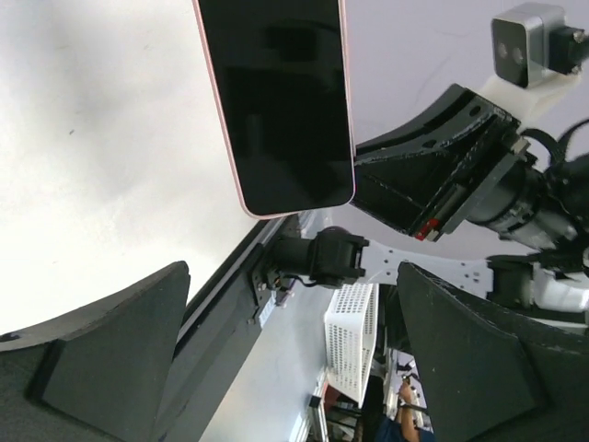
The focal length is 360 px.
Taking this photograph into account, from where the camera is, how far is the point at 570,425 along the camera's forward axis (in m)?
0.059

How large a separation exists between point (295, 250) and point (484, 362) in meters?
0.507

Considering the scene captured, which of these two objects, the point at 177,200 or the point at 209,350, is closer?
the point at 177,200

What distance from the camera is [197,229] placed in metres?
0.411

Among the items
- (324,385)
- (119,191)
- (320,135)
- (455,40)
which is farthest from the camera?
(324,385)

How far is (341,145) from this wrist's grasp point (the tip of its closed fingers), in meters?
0.110

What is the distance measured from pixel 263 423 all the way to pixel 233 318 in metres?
0.253

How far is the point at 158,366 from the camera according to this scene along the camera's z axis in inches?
4.50

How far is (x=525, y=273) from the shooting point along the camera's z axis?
0.501m

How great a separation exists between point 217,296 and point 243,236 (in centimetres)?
9.5

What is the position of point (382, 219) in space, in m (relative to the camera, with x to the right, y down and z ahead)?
(0.061, -0.005, 0.258)

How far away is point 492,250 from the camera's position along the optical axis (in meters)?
0.755

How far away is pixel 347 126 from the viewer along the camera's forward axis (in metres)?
0.226

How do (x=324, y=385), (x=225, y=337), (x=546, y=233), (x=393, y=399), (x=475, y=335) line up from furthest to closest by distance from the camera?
1. (x=393, y=399)
2. (x=324, y=385)
3. (x=225, y=337)
4. (x=546, y=233)
5. (x=475, y=335)

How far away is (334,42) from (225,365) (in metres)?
0.419

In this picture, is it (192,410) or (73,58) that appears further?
(192,410)

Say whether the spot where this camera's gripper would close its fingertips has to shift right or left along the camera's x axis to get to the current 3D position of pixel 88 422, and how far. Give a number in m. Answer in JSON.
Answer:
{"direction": "left", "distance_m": 0.043}

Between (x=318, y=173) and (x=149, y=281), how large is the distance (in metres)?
0.143

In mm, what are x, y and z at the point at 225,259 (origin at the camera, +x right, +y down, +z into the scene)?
(-94, 42, 472)

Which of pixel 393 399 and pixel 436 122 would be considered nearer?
pixel 436 122

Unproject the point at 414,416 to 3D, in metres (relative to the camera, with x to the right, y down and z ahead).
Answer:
(0.898, 1.451, 2.738)

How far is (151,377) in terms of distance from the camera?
108 mm

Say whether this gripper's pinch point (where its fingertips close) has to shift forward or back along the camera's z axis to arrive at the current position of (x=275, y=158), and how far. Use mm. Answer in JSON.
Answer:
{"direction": "forward", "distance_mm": 79}

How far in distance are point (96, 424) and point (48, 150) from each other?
0.229 m

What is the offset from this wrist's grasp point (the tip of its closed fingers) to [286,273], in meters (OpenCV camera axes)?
(-0.016, 0.061, 0.454)

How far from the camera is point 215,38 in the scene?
0.636ft

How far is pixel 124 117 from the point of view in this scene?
30.2 cm
